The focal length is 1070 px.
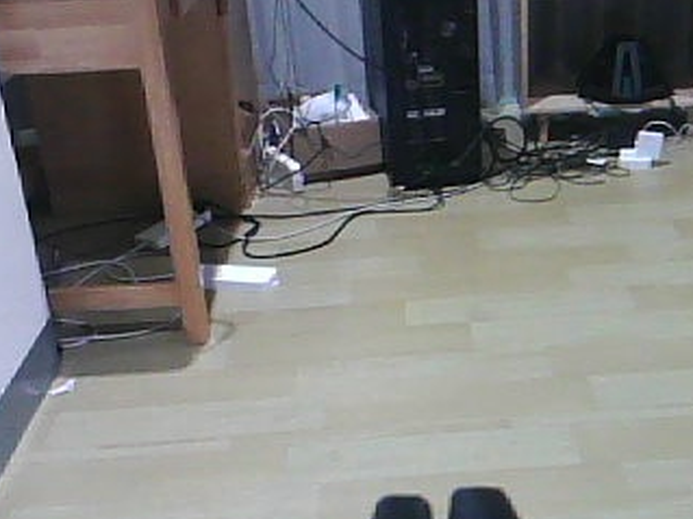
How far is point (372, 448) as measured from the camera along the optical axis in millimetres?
1796

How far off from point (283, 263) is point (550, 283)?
0.637m

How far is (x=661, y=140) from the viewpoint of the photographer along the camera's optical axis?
9.818 feet

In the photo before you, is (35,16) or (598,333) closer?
(35,16)

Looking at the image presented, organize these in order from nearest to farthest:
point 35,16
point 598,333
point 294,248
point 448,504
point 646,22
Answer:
point 448,504
point 35,16
point 598,333
point 294,248
point 646,22

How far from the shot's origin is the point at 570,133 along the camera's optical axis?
3.268m

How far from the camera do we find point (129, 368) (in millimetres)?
1929

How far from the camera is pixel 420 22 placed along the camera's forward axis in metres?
2.770

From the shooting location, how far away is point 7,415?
169.8cm

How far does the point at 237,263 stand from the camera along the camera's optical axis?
8.457 feet

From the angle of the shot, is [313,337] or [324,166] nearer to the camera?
[313,337]

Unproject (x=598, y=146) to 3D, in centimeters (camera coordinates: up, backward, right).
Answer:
(33.2, -311.8, 73.9)

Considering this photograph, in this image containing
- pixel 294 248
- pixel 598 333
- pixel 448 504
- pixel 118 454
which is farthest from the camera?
pixel 294 248

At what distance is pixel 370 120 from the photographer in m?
3.039

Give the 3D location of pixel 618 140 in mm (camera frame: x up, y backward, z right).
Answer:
(347, -3079, 787)

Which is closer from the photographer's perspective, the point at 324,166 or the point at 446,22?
the point at 446,22

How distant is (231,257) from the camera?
2.608 meters

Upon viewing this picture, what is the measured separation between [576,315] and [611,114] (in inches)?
48.39

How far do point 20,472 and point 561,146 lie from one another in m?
2.007

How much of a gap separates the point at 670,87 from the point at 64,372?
6.749 ft

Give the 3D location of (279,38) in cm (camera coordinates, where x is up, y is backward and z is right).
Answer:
(70.9, -351.2, -21.2)

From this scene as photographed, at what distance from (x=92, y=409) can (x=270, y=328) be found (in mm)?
506

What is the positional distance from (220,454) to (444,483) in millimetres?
352
